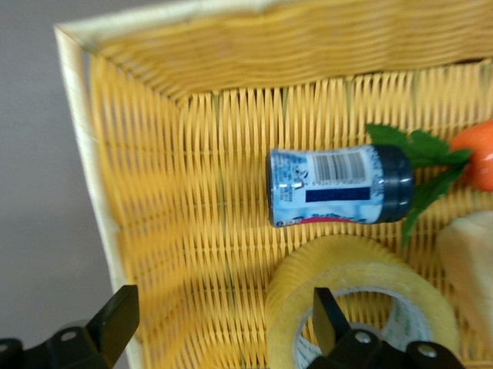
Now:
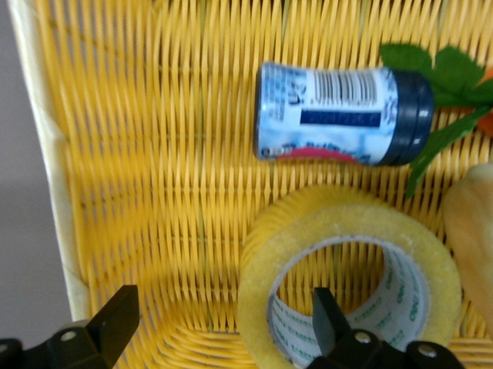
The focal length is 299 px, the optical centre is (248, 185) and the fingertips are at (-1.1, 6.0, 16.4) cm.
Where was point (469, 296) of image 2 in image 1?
[470, 324]
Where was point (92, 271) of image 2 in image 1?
[144, 330]
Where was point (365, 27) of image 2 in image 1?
[352, 104]
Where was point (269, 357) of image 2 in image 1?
out of view
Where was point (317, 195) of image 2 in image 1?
[326, 249]
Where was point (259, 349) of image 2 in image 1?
out of view
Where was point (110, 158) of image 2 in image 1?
[152, 234]
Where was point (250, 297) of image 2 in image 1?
[278, 343]
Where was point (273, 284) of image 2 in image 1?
[296, 331]
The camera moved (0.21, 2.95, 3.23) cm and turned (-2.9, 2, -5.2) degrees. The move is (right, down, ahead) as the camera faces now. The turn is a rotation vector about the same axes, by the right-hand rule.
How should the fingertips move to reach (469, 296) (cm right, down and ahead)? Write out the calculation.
Same point in image 1: (470, 324)
Lens distortion: small
With the camera's turn undone = (470, 324) rotated by (2.9, -2, 5.2) degrees = (437, 321)
Parallax in x = 437 - 469 = -32 px
Pixels from centre = 437 - 248 = 189 px
Depth = (focal length * move right - pixels from centre * move ahead) / parallax = (299 * 0.21 - 189 * 3.23) / (-32) = (62.79 - 610.47) / (-32) = -547.68 / (-32) = 17.1 cm
Right of the camera: about 12.8 cm
Down from the camera: about 6.4 cm
Offset = (right, down, depth) - fingertips = (12.8, 6.4, 17.1) - (-1.1, 6.0, 16.4) = (13.9, 0.4, 0.7) cm
Is that point where the fingertips would close? no
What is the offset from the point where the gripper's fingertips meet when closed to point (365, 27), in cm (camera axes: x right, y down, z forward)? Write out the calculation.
Same point in image 1: (352, 104)
Lens distortion: small
With the camera's turn undone = (352, 104) rotated by (2.9, -2, 5.2) degrees = (349, 98)
Parallax in y = 98 - 27 = 71 px
Pixels from centre = 98 - 185 = -87 px
Depth = (focal length * move down - pixels from centre * move ahead) / parallax = (299 * 2.95 - (-87) * 3.23) / 71 = (882.05 - (-281.01)) / 71 = 1163.06 / 71 = 16.4 cm
Right of the camera: about 6.5 cm
Down from the camera: about -8.9 cm
Offset = (right, down, depth) - fingertips = (6.5, -8.9, 16.4) - (-1.1, 6.0, 16.4) = (7.6, -14.9, 0.0) cm
Is that point where the fingertips would close? no
